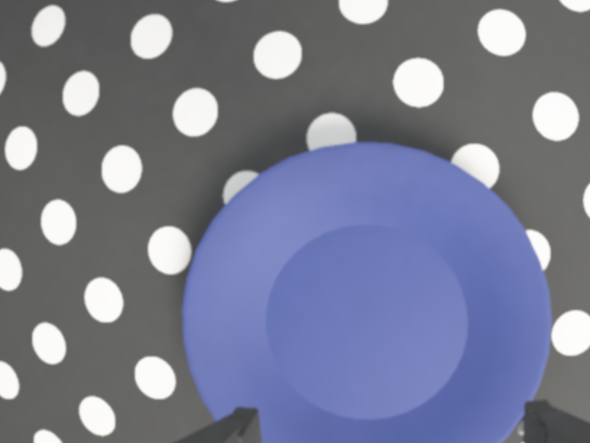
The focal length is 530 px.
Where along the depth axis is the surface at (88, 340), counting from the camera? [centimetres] 31.3 centimetres
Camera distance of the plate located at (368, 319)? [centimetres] 28.0 centimetres
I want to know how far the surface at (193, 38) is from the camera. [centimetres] 29.0 centimetres
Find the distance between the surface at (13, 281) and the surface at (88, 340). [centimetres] 6.7 centimetres
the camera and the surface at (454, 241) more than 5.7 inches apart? yes
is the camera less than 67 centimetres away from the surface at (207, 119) yes
